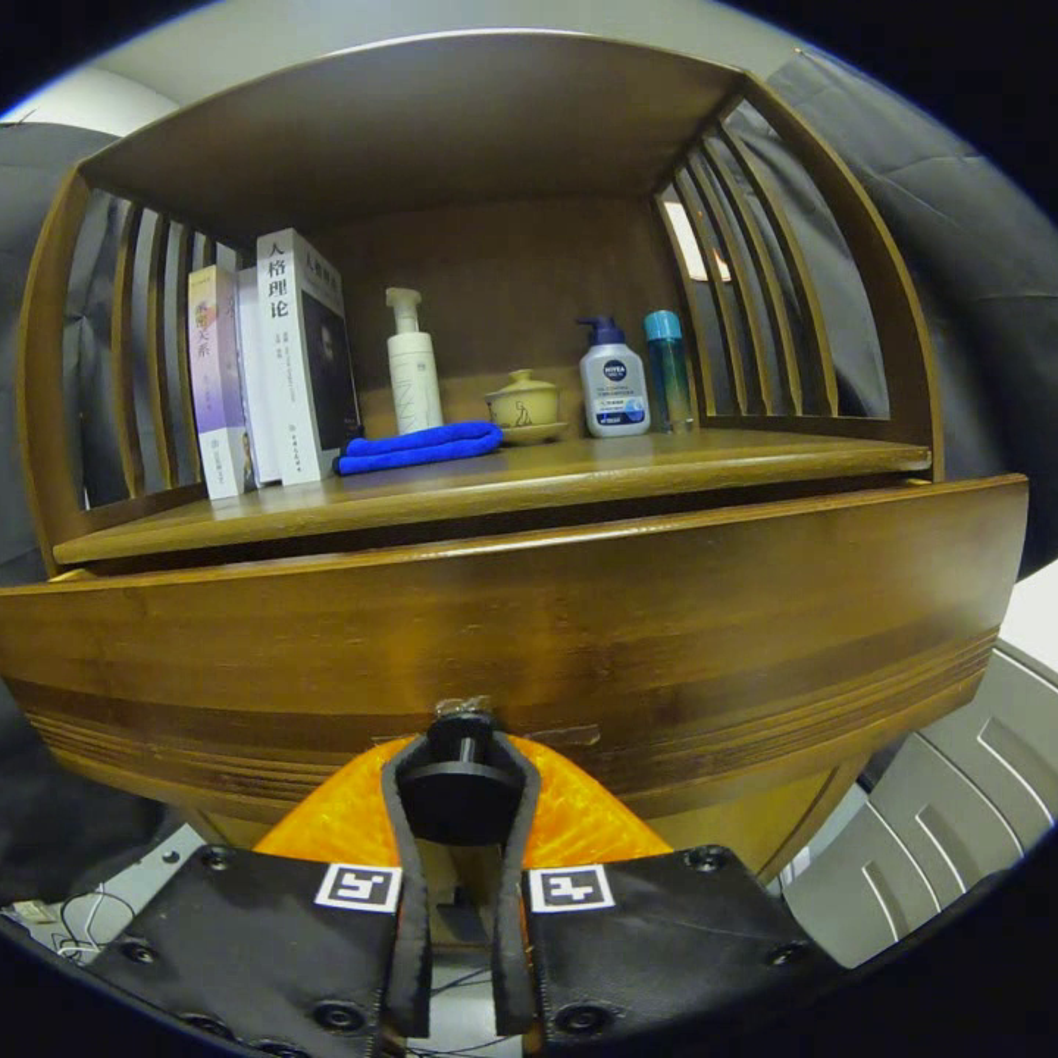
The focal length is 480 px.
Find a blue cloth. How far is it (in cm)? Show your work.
Location: (465, 438)
Edge pixels: (337, 458), (499, 434)
Size in pixels = sqrt((499 - 337)^2 + (458 - 434)^2) = 164 px
Physical size: about 13.4 cm
Depth = focal length * physical size / size in pixels = 480 * 13.4 / 164 = 39.2 cm
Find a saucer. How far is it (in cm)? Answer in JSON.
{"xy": [523, 435], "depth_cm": 44.1}
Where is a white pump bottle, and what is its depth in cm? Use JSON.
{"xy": [412, 350], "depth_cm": 41.2}
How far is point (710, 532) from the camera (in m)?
0.128
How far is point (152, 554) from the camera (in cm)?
22.6
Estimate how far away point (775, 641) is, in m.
0.135
